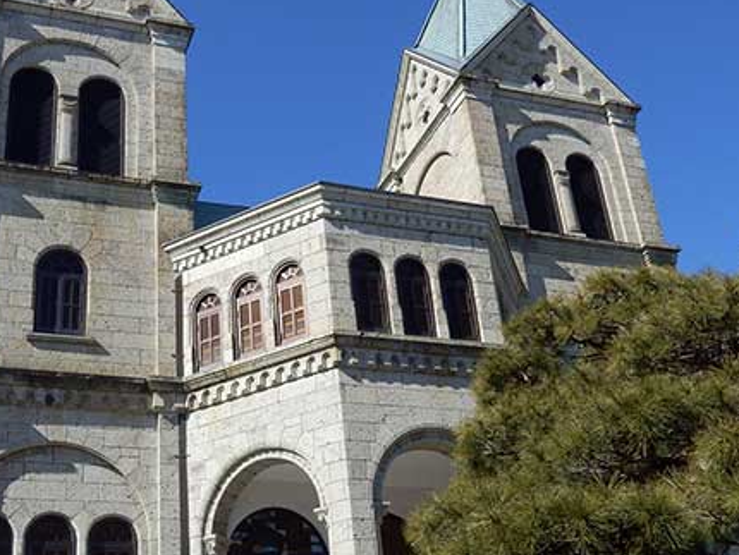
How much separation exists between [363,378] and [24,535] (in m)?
7.05

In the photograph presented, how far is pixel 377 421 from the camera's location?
17.4 m

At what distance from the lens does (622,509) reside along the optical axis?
934 cm

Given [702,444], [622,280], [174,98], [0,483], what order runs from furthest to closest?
1. [174,98]
2. [0,483]
3. [622,280]
4. [702,444]

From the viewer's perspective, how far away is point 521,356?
46.4 feet

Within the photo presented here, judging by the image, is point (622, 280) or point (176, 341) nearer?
point (622, 280)

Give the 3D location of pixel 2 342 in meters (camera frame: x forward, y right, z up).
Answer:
(18.80, -7.63, -1.36)

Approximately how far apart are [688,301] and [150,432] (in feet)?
36.8

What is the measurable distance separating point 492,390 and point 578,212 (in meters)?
13.8

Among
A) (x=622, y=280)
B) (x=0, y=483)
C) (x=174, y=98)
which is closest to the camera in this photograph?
(x=622, y=280)

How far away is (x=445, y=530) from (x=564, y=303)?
4817mm

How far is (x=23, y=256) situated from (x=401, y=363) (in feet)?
28.4

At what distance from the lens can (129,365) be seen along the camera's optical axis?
1966 centimetres

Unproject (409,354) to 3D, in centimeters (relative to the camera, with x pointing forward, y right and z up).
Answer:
(1836, 77, -152)

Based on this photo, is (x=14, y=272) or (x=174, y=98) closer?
(x=14, y=272)

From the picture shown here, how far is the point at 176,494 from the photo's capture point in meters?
18.3

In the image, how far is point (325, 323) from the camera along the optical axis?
18.2 meters

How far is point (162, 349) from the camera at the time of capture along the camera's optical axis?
20.0 metres

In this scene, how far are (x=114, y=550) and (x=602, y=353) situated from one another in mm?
10012

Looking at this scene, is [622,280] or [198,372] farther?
[198,372]

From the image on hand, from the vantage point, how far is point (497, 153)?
25937 millimetres

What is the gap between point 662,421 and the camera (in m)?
10.6

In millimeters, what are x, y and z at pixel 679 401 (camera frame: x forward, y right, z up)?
(10512, 3374, -1356)
